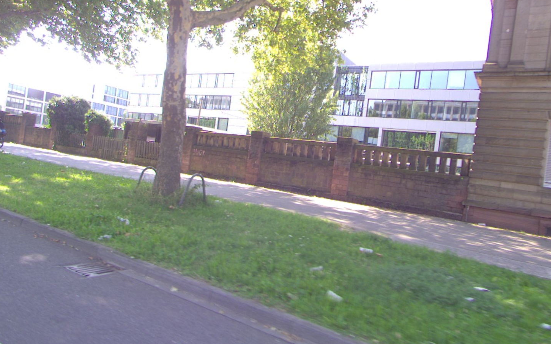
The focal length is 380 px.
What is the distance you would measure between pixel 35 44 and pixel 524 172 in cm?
2506

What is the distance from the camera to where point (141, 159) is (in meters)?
23.2

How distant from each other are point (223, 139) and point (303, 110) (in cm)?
1185

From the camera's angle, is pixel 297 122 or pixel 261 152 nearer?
pixel 261 152

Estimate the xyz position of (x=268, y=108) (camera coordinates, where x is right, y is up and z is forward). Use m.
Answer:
(-0.53, 5.02, 30.80)

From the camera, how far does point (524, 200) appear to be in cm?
1227

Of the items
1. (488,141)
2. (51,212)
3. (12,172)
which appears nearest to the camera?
(51,212)

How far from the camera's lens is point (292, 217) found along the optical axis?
30.5ft

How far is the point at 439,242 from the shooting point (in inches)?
342

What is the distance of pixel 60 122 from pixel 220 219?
25.5 m

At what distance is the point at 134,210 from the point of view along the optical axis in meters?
7.81

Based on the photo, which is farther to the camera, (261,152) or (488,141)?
(261,152)

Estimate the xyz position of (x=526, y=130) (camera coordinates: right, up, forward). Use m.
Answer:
(8.51, 1.37, 12.31)

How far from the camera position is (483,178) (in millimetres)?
12986

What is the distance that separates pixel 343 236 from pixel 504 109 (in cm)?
900

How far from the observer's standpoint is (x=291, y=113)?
105 ft

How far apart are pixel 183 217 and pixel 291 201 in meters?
6.14

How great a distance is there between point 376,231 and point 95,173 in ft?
36.9

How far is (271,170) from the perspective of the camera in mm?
18066

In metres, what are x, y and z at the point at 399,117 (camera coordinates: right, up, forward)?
(16.30, 6.97, 48.85)

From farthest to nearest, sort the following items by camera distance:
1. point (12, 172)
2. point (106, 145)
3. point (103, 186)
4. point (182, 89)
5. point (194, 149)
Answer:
point (106, 145), point (194, 149), point (12, 172), point (103, 186), point (182, 89)

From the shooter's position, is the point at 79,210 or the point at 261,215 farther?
the point at 261,215

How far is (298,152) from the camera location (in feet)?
57.7
